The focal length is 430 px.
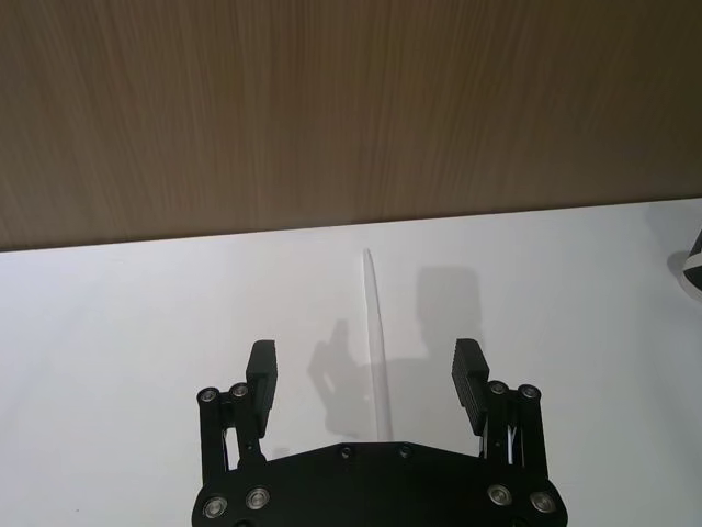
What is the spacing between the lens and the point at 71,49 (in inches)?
11.34

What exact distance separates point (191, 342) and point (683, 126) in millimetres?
555

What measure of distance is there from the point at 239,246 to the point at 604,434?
0.31 meters

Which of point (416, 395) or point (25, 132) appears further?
point (25, 132)

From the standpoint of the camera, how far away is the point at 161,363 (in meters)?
0.28

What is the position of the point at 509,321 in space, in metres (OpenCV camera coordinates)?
(0.126, 0.044, 0.340)

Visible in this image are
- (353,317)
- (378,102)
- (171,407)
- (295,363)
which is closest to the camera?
(171,407)

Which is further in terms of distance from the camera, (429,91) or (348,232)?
(348,232)

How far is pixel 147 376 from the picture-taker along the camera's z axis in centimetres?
27.5

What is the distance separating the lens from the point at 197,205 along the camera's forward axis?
38.0 centimetres

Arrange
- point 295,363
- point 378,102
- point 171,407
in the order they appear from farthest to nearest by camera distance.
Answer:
point 378,102 → point 295,363 → point 171,407

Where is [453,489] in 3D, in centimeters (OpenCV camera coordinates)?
(2.7, 5.8, 11.1)

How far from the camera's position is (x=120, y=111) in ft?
1.04

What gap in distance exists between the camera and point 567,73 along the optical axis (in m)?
0.40

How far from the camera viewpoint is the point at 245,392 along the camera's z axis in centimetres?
15.7

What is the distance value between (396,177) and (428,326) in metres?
0.16

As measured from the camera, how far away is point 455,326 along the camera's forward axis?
13.00 inches

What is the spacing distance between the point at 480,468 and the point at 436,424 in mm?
150

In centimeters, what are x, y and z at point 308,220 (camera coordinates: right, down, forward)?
(-4.0, -4.4, 42.1)

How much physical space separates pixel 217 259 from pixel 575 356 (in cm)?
29.3

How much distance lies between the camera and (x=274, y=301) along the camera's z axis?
0.34 metres

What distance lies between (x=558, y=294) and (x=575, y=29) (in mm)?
232

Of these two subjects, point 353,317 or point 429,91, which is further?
point 429,91
